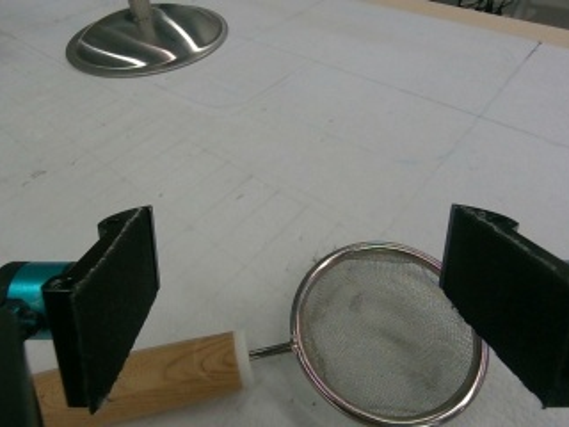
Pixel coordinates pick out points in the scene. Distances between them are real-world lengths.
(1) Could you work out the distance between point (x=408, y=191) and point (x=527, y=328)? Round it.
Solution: 6 in
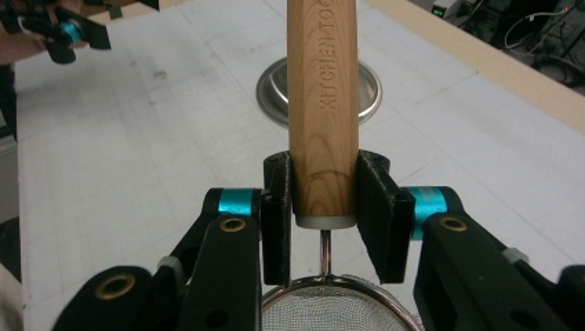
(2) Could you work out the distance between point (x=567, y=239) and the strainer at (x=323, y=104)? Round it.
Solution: 10 in
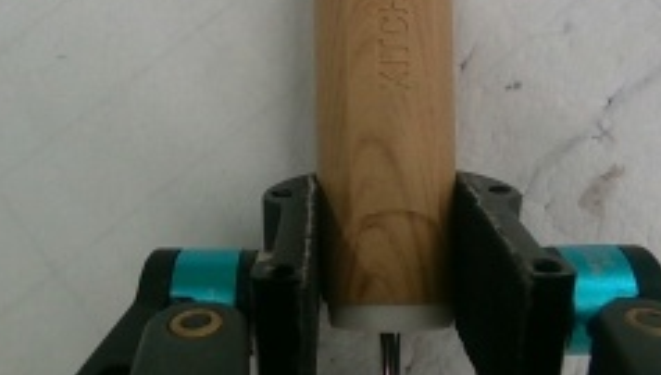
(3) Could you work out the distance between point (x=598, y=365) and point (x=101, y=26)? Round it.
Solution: 4 in
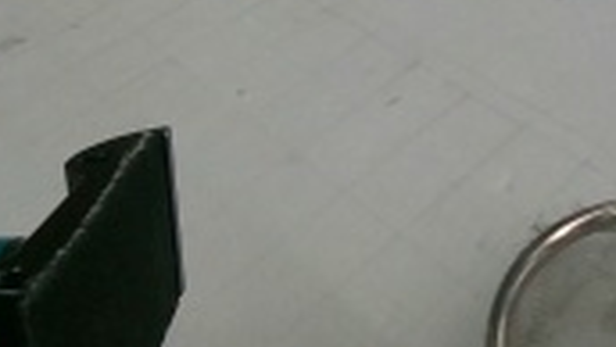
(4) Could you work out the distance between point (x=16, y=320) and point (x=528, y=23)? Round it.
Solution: 8 in
